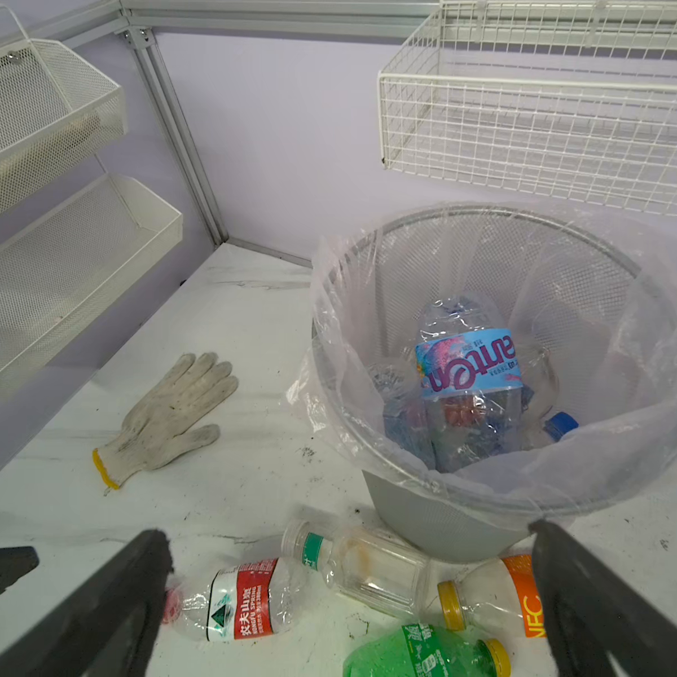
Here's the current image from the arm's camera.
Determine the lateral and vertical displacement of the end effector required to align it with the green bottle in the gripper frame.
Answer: Right 7.8cm, down 33.1cm.
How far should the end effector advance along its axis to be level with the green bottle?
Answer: Around 13.1cm.
